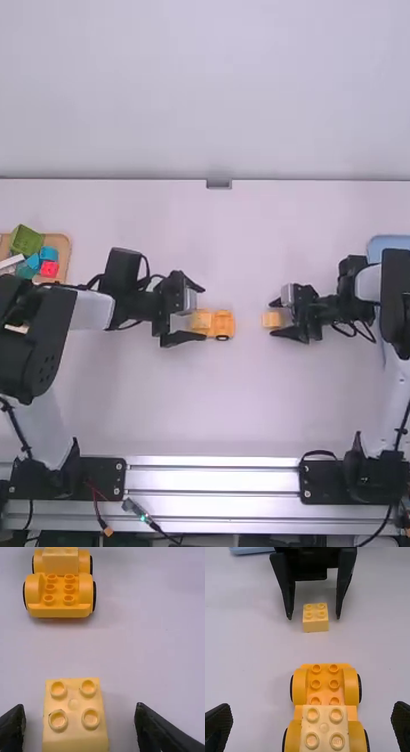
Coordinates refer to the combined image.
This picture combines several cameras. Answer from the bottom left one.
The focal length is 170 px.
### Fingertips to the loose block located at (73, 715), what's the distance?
1.2 cm.

